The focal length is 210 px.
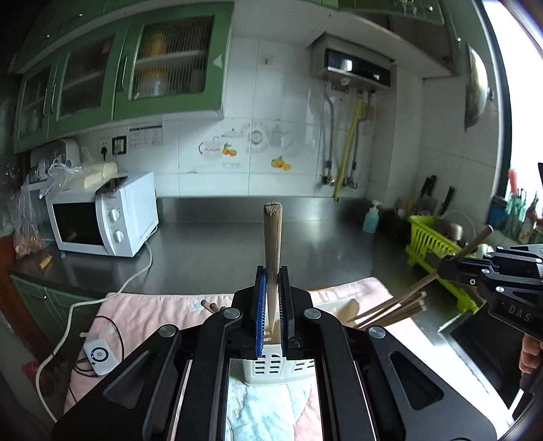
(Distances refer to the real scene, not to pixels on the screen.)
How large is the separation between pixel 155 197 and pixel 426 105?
147.9 cm

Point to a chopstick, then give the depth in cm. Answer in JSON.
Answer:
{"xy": [272, 244], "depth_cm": 11.0}

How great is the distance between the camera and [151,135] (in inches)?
30.60

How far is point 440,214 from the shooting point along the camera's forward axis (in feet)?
2.608

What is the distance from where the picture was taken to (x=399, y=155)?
2.913ft

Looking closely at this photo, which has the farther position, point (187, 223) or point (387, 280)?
point (187, 223)

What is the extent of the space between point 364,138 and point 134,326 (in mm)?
1207

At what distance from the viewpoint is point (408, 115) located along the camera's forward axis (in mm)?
810

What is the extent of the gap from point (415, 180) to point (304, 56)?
87.5 cm

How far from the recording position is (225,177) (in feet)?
3.060

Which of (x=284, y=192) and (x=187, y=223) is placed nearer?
(x=187, y=223)

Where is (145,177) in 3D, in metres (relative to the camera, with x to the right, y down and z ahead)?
(-0.499, -0.162, 0.696)

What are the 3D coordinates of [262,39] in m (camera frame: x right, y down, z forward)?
(-0.052, -0.838, 0.705)

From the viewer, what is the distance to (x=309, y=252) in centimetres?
76.4

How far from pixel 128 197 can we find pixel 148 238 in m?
0.250

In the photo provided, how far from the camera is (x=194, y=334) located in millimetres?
72

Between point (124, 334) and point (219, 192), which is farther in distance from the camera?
point (219, 192)

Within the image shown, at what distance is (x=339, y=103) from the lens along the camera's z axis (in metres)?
0.887
